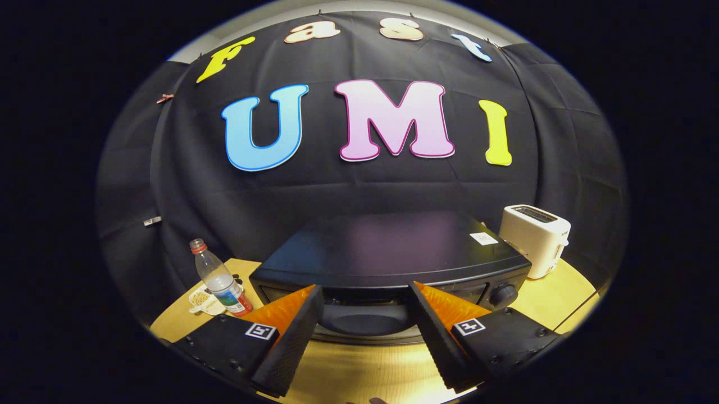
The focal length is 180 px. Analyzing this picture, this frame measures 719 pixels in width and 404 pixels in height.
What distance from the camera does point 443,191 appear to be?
1.791ft

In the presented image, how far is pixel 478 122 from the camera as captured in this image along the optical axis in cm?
48.5

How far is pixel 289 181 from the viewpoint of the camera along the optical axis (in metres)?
0.523

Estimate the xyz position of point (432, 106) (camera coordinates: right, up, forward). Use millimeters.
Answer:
(217, 360, 470)

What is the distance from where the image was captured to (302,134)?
48.6 centimetres

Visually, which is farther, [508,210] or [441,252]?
[508,210]

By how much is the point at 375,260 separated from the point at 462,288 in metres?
0.100

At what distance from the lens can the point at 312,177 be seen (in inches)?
20.59

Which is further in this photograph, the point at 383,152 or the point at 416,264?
the point at 383,152

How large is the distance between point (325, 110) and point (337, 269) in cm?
50.9

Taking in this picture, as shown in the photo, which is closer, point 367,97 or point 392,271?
point 392,271

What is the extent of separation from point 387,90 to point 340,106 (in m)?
0.162

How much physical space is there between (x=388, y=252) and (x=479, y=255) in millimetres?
111

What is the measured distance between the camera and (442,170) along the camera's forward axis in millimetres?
528

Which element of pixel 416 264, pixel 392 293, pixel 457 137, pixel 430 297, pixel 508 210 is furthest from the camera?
pixel 457 137

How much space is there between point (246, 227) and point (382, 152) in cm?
55.6

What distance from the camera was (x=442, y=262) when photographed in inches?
6.74

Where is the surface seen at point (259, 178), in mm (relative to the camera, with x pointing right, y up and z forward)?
(-345, 96, 514)

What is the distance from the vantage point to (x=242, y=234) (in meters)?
0.562

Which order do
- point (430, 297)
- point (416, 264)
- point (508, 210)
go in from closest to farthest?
point (430, 297) < point (416, 264) < point (508, 210)

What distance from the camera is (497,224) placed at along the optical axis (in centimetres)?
58.6

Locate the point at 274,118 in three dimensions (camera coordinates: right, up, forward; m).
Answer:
(-0.291, 0.318, 0.464)
